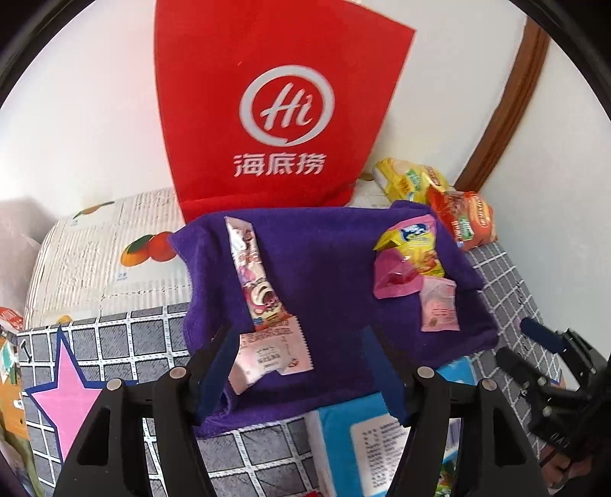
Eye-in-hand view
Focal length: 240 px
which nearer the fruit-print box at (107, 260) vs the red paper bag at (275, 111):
the red paper bag
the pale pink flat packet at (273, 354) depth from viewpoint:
184 millimeters
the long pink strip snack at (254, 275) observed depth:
219 millimeters
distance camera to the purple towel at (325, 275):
261 millimeters
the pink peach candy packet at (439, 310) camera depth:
240 millimeters
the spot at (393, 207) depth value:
336 millimeters
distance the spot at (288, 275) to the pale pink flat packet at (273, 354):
93 millimeters
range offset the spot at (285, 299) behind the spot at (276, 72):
96 millimeters
